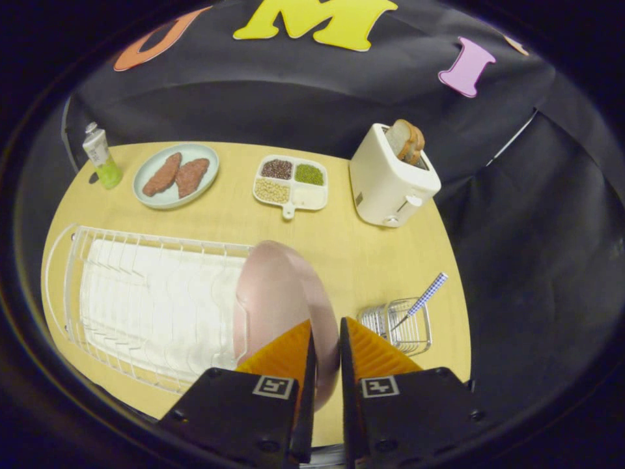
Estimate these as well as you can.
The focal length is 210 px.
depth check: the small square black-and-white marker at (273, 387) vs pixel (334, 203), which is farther Pixel (334, 203).
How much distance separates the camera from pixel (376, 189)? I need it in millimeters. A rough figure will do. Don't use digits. Three hundred eighty-five millimetres.
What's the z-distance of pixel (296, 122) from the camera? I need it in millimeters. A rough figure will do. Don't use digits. Five hundred twenty-six millimetres.
